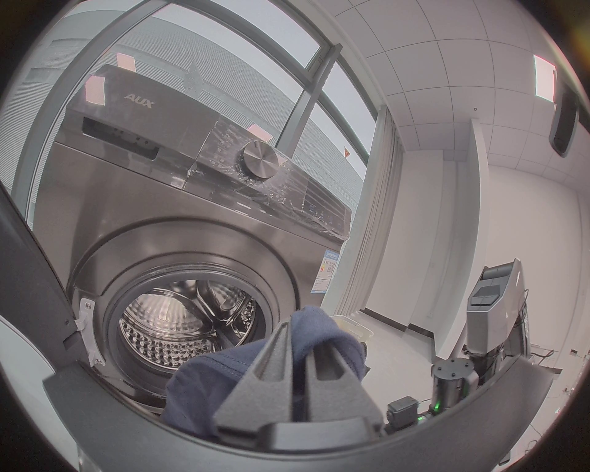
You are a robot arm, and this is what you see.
Of the two, pixel x=216, y=182 and pixel x=361, y=167, the farther is pixel x=361, y=167.
The distance between the lens and pixel x=184, y=144 is 0.15 metres.
Of pixel x=233, y=233 and pixel x=421, y=249, the one farther from the camera is pixel x=421, y=249.
